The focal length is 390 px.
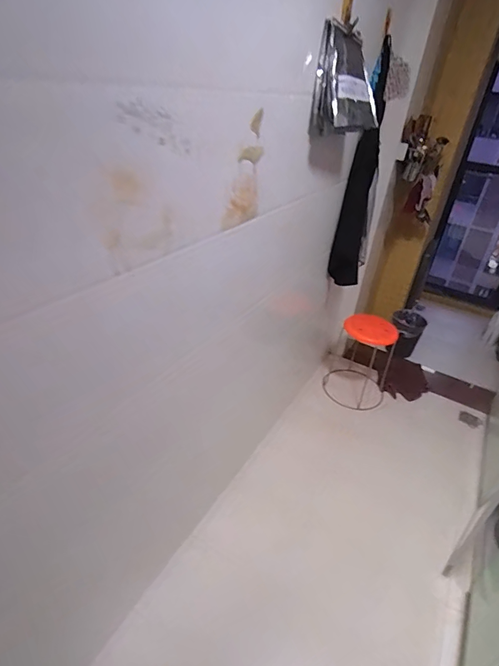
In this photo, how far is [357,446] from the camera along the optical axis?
196.0 cm

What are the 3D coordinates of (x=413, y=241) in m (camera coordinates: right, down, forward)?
(0.995, -0.554, 2.368)

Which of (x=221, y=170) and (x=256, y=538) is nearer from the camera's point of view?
(x=221, y=170)

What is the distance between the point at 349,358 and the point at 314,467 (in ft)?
2.628

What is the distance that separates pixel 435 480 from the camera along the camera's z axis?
70.83 inches

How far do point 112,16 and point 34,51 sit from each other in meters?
0.106

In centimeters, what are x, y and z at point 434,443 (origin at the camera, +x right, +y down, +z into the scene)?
(91.6, 55.0, 193.8)

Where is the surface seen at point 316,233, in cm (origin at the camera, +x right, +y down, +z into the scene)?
(26.2, -39.1, 153.1)

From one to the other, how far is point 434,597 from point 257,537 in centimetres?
65.9

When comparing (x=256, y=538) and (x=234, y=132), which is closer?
(x=234, y=132)

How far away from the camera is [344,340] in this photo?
2.369 meters

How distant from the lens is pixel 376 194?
174.7cm

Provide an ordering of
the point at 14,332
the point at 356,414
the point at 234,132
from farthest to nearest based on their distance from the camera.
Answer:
1. the point at 356,414
2. the point at 234,132
3. the point at 14,332

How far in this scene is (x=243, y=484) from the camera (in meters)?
1.677

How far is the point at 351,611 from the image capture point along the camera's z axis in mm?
1374

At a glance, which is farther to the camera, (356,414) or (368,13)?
(356,414)

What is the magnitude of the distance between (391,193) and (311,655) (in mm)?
1954

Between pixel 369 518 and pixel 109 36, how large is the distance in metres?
1.807

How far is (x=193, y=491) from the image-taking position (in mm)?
1530

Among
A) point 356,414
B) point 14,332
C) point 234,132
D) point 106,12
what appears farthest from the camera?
point 356,414

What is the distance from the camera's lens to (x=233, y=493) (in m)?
1.644

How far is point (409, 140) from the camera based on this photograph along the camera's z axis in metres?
1.840

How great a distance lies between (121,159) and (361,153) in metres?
1.265
